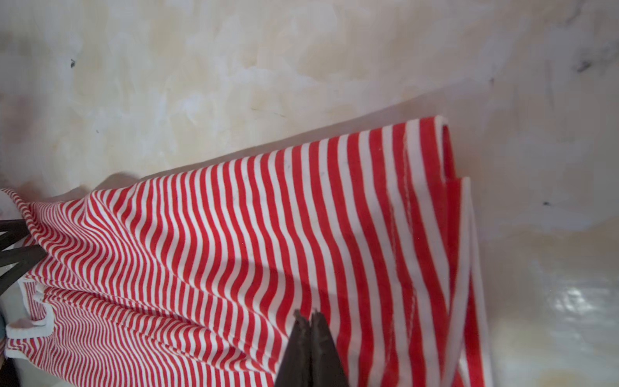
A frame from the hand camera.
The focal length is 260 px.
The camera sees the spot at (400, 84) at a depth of 10.1 cm.
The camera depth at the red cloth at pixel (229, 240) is 15.3 cm.
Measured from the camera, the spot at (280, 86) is 12.6 cm away.
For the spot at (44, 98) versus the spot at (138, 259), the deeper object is the spot at (44, 98).
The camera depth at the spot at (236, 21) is 13.1 cm.
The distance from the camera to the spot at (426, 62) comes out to 9.5 cm.
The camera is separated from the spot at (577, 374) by 9.2 cm.
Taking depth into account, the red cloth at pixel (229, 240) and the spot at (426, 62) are 12.9 cm apart.
